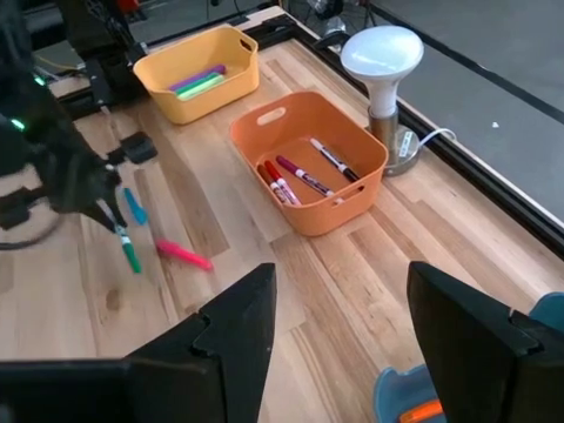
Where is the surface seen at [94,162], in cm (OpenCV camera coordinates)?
(-19.8, -5.2, 42.0)

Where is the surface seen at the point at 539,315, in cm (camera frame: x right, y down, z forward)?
(22.6, 9.1, 31.6)

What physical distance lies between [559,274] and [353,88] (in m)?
0.441

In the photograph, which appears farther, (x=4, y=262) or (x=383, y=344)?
(x=4, y=262)

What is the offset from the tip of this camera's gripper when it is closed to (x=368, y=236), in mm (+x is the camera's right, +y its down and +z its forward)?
(89, 13, 362)

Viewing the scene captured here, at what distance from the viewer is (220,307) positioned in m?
0.078

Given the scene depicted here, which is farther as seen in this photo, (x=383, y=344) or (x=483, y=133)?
(x=483, y=133)

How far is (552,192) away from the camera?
1443 millimetres

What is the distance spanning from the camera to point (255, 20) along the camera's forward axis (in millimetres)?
895

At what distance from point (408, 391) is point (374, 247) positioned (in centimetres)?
17.4

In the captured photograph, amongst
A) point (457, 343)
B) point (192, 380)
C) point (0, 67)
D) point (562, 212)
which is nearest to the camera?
point (192, 380)

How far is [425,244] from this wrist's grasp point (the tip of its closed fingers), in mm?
373

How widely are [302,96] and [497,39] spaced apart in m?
2.271

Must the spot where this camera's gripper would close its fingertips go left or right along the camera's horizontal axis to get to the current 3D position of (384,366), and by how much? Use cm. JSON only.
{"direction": "right", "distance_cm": 8.4}

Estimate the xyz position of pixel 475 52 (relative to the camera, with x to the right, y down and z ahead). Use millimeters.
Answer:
(1142, -941, 2161)

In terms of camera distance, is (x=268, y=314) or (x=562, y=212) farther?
(x=562, y=212)

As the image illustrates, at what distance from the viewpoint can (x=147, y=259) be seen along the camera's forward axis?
51.1 centimetres

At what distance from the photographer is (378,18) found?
2.608 m

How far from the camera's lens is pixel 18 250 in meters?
0.563

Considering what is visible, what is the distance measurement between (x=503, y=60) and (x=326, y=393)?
2.331 metres

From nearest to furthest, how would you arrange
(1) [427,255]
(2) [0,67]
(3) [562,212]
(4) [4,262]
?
(2) [0,67]
(1) [427,255]
(4) [4,262]
(3) [562,212]

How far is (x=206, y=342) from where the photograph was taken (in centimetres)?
6.4

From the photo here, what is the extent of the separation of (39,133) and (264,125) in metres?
0.280

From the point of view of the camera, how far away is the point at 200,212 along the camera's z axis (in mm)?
548

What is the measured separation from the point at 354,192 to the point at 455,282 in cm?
36.0

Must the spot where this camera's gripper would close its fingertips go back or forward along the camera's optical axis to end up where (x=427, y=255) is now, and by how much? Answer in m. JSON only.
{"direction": "forward", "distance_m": 0.330}

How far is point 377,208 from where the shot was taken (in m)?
0.495
